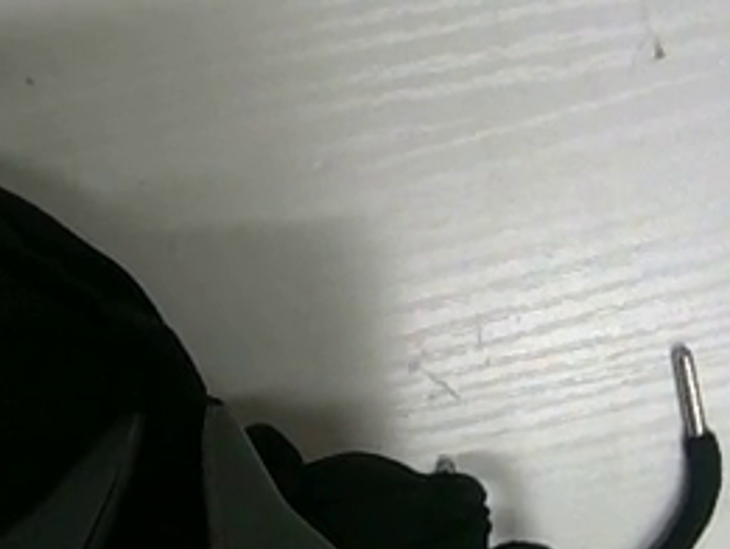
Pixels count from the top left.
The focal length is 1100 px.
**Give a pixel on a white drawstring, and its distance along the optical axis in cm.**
Not in frame

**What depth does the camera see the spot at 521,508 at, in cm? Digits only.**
21.8

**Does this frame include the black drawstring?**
Yes

